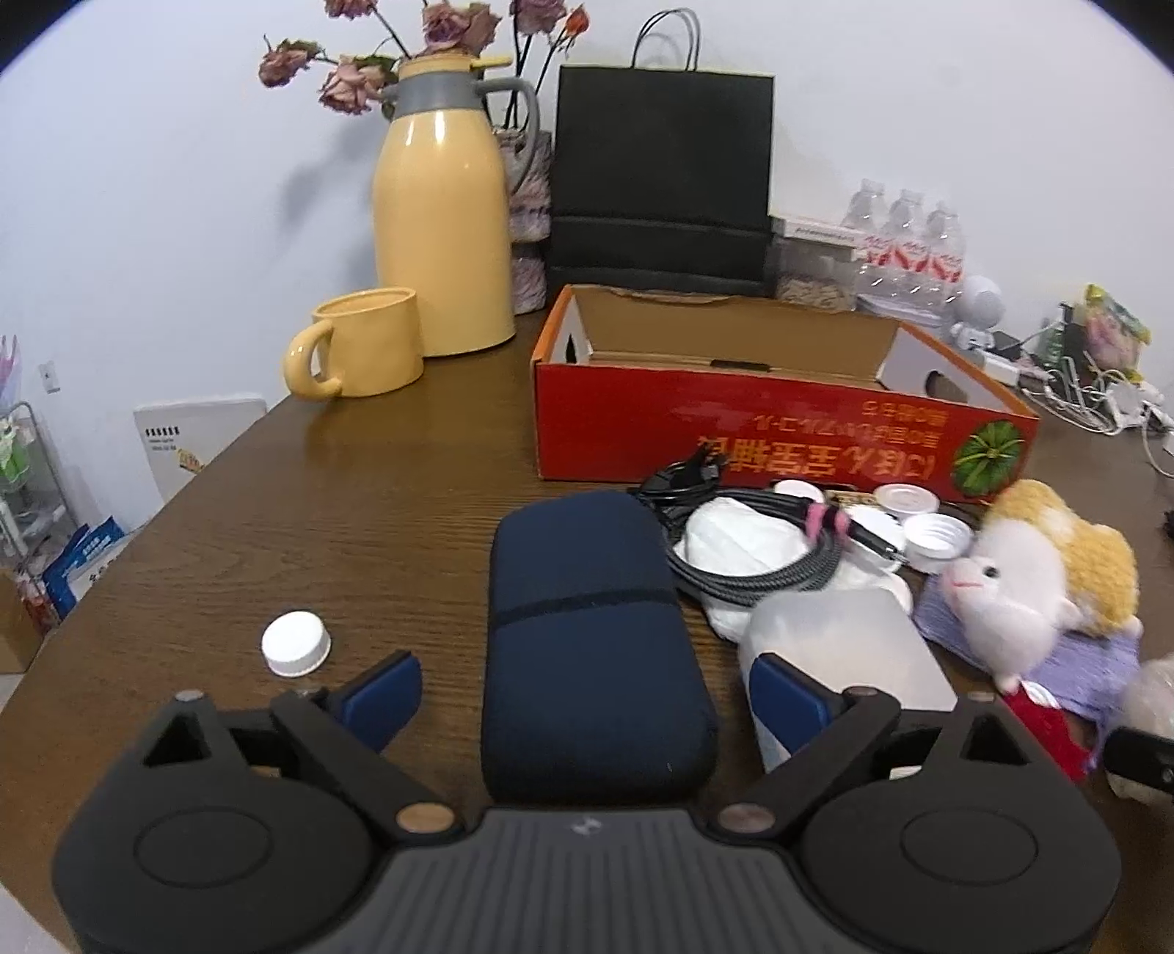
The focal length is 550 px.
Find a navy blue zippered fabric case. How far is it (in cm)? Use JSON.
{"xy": [595, 646], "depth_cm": 17.5}
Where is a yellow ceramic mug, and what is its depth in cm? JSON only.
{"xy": [367, 353], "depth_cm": 41.1}
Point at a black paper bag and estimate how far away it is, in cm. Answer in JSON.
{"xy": [661, 169], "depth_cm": 52.5}
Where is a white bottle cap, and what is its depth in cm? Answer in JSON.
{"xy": [296, 644], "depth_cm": 19.5}
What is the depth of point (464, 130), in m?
0.404
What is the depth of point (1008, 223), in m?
0.548
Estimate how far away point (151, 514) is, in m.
1.067
